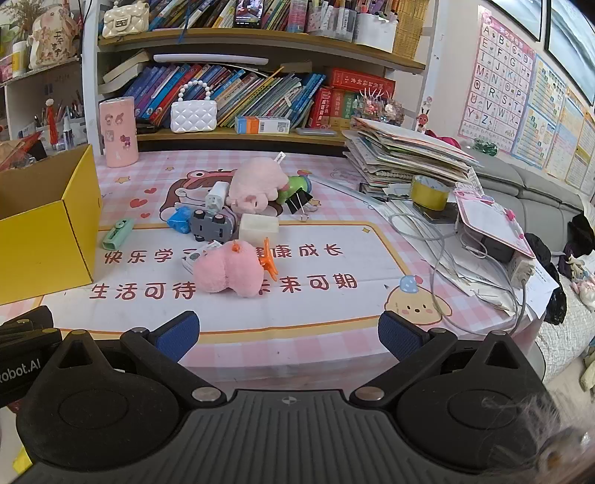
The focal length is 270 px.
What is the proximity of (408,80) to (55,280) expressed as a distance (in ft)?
3.98

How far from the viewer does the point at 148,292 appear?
30.1 centimetres

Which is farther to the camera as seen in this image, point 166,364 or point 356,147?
point 356,147

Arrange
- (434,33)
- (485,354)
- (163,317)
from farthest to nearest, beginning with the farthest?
(434,33) → (163,317) → (485,354)

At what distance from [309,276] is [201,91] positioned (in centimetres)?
62.9

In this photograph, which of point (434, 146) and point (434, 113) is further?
point (434, 113)

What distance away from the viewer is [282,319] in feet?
0.98

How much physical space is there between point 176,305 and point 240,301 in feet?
0.25

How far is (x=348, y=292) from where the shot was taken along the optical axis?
34.6 centimetres

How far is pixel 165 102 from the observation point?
0.67m

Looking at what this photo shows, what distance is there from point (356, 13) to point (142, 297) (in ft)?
2.66

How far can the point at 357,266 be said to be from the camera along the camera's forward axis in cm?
38.8

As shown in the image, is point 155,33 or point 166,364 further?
point 155,33

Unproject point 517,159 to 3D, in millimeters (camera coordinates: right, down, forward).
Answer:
(1401, -530, 1183)

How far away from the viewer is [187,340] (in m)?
0.12

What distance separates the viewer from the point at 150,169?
1.883 ft

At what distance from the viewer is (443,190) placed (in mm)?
517

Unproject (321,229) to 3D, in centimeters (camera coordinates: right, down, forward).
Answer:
(5.6, -2.9, 45.1)

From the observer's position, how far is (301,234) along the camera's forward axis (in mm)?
434

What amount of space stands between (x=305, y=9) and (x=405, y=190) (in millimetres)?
561

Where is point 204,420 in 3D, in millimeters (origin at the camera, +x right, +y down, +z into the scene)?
(-17, 35, 47)

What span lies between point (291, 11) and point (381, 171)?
1.669 feet

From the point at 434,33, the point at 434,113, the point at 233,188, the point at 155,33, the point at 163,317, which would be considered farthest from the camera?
the point at 434,113
